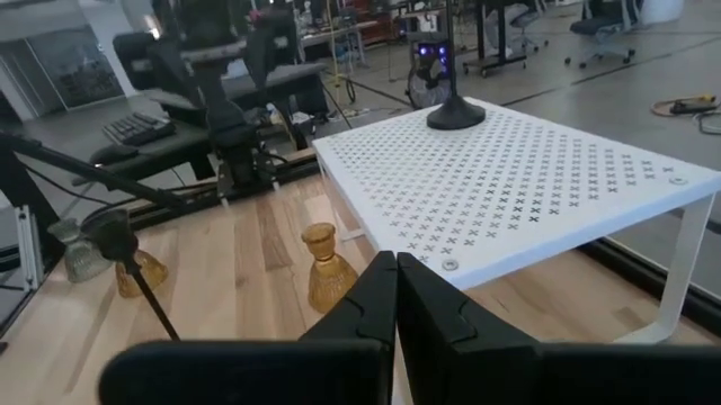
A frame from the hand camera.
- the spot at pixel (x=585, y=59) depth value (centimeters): 419.4
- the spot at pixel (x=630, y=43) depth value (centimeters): 408.6
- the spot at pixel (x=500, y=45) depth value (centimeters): 433.7
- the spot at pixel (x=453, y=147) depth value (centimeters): 36.7
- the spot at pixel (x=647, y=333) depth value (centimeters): 31.5
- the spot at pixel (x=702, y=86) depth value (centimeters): 284.9
